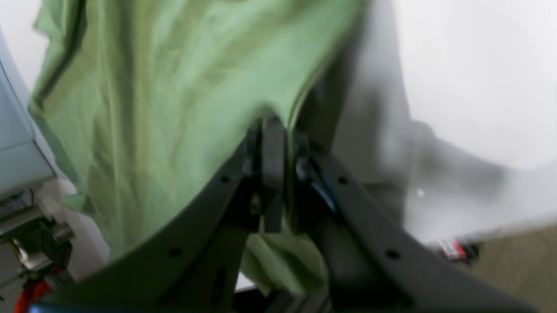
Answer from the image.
nearer to lens (the point at [506, 241] / the point at [187, 225]) ... the point at [187, 225]
nearer item, the point at [551, 235] vs the point at [17, 140] ... the point at [17, 140]
the point at [16, 165] camera depth ... 60.4 cm
nearer item, the point at [190, 220] vs the point at [533, 221] ... the point at [190, 220]
est. distance the point at [551, 235] to the point at [187, 225] ... 107.5 cm
true distance the point at [190, 220] to the point at [17, 140] ... 79.7 cm
distance the point at [506, 241] to the point at [533, 221] ... 92.9 cm
